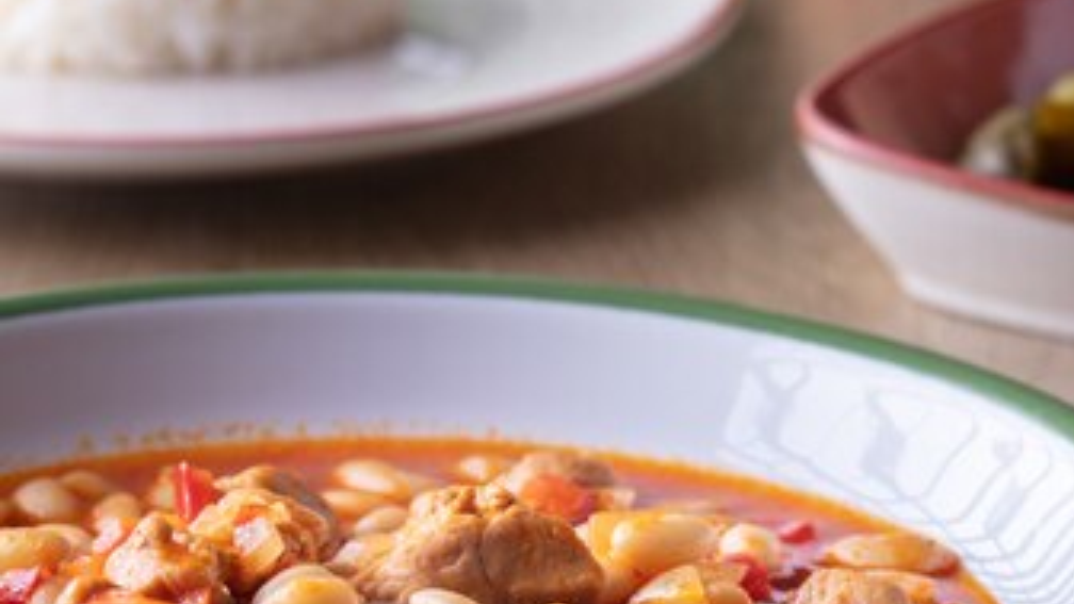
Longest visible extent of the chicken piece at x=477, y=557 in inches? Roughly 1.4 inches.
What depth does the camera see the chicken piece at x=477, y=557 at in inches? I'd say 30.9 inches.
